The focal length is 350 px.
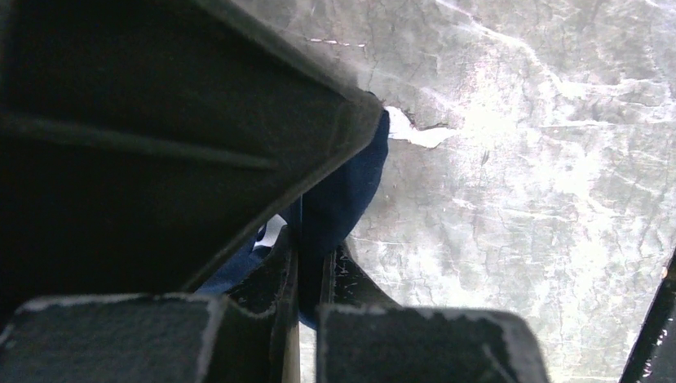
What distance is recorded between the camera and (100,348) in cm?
3.1

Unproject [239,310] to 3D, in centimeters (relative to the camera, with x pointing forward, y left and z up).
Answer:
(4.0, 1.1, -1.4)

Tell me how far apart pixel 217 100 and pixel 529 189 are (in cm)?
13.8

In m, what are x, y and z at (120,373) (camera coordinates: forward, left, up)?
(0.030, 0.019, -0.016)

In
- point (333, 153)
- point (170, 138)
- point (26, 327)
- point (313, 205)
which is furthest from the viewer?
point (313, 205)

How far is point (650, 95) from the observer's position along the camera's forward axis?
133 mm

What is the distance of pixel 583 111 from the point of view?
0.137 meters

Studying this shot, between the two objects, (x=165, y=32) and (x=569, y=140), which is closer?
(x=165, y=32)

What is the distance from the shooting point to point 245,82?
0.064 metres

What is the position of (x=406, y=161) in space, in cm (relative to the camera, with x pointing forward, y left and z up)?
(14.8, -2.9, 1.3)

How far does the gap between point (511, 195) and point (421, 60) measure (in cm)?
7.0

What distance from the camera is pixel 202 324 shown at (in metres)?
0.033

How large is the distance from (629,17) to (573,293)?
0.122m

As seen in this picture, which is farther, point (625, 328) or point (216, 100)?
point (625, 328)

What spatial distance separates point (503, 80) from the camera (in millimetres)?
133

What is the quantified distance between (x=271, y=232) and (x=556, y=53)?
0.131m

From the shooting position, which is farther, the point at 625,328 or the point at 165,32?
the point at 625,328

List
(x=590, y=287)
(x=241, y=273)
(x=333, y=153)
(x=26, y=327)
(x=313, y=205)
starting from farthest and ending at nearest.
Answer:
(x=590, y=287) → (x=241, y=273) → (x=313, y=205) → (x=333, y=153) → (x=26, y=327)

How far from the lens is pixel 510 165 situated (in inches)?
5.77

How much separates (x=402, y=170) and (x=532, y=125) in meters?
0.054

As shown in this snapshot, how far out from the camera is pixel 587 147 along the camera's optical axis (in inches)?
5.61

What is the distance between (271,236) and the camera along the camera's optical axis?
15.6 centimetres
